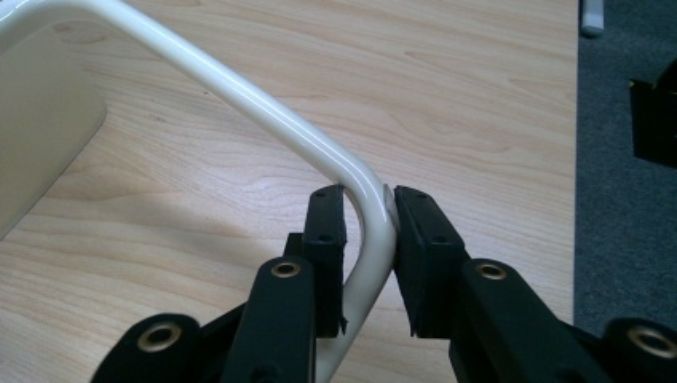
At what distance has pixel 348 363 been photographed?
15.8 cm

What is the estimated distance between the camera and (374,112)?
0.750ft

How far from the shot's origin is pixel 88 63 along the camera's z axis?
0.812 feet

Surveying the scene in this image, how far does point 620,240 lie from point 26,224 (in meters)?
1.147

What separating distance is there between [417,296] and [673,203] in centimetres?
124.7

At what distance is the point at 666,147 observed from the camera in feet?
3.373

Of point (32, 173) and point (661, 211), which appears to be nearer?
point (32, 173)

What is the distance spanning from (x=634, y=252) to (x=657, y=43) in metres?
0.868

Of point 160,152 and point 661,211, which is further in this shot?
point 661,211

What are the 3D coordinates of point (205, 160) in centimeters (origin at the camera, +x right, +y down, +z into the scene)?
(-8.0, -1.9, 20.9)

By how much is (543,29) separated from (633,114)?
3.708 ft

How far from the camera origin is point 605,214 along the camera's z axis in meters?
0.922

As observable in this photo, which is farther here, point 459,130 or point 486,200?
point 459,130

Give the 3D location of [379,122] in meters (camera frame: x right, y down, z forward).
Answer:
(0.027, -0.045, 0.225)

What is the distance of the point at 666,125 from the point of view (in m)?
1.066

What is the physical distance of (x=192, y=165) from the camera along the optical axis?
0.207 meters

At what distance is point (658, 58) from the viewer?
1206mm
